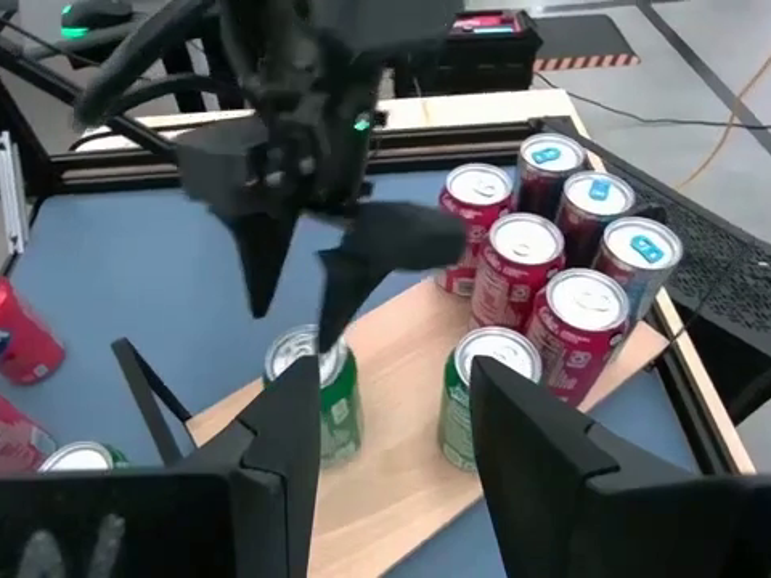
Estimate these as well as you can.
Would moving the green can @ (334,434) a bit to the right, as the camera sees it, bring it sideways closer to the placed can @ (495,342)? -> yes
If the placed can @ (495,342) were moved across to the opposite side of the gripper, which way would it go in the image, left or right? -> left
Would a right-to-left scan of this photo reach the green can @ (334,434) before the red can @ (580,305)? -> no
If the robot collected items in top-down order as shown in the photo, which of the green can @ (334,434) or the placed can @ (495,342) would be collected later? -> the green can
